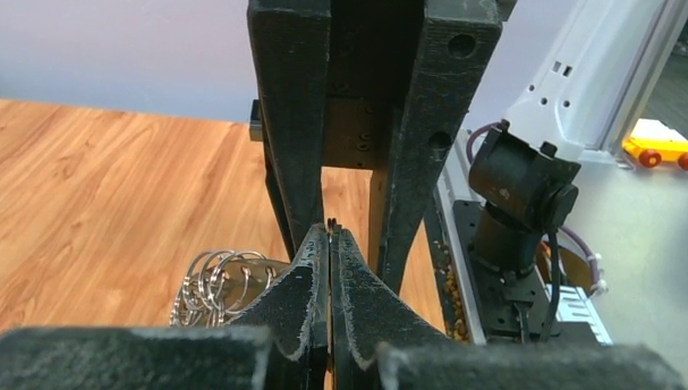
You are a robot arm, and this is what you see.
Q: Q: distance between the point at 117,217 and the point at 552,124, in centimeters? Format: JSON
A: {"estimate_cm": 43.7}
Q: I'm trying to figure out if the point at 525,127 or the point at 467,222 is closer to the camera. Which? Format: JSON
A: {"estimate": "point at 525,127"}
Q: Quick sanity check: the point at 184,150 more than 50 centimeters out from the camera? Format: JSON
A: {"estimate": true}
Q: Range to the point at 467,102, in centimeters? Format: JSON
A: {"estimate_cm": 14.5}
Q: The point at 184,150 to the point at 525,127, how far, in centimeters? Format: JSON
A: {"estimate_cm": 42.6}
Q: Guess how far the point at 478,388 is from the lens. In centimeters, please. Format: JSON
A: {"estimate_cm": 3.2}
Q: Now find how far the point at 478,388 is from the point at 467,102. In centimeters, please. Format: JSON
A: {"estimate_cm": 12.3}
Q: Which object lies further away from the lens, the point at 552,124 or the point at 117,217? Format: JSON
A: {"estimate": "point at 117,217"}
